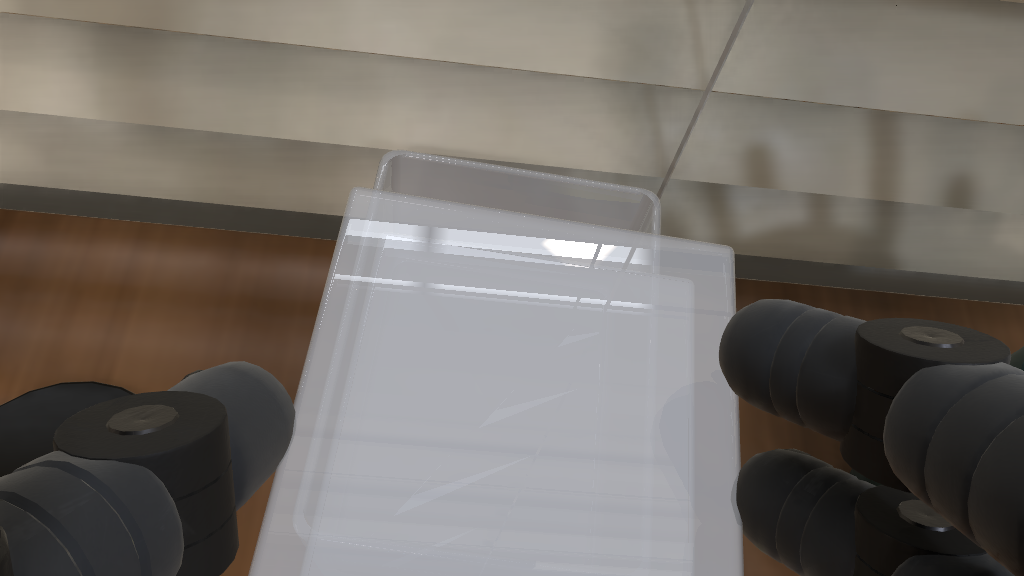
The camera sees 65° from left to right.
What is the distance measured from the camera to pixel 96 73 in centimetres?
25.5

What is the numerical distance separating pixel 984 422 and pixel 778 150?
186mm

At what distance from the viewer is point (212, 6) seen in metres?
0.222

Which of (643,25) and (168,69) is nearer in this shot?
(643,25)

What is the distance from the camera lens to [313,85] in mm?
259

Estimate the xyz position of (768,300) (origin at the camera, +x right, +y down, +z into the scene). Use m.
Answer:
(0.046, 0.002, 0.143)

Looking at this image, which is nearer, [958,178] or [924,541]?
[924,541]

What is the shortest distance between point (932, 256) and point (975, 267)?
0.062ft

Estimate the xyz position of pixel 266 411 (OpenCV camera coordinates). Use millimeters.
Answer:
(-43, 22, 140)

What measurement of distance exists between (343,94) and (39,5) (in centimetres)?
8.7

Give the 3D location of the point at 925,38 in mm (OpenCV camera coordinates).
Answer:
(121, -73, 234)

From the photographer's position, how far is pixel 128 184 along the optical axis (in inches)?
11.62

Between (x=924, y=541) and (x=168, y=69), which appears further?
(x=168, y=69)

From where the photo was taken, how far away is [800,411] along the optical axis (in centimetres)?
13.2

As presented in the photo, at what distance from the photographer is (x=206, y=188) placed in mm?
297

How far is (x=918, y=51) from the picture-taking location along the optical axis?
234 mm

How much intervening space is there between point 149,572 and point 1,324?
0.198 m

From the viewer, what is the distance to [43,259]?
27.5 centimetres

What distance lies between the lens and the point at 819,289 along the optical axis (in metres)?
0.304

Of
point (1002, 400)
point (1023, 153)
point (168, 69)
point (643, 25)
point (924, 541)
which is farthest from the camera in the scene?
point (1023, 153)

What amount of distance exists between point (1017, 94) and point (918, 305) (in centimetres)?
9.3

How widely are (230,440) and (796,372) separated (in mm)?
93

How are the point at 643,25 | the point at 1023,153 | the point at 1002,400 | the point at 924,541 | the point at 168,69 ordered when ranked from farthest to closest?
1. the point at 1023,153
2. the point at 168,69
3. the point at 643,25
4. the point at 924,541
5. the point at 1002,400
